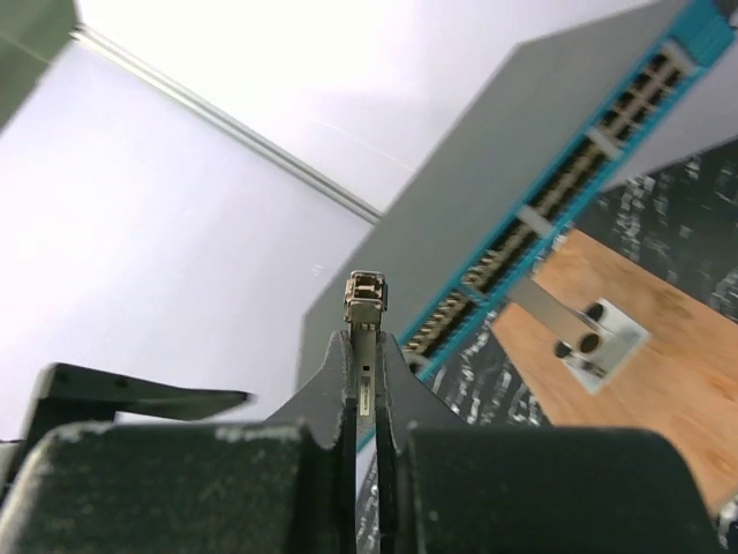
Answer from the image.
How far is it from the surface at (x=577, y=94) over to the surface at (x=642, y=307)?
approx 33 cm
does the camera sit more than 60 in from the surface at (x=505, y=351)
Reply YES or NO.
NO
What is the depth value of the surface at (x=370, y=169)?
I'd estimate 96 cm.
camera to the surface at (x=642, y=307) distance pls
55 cm.
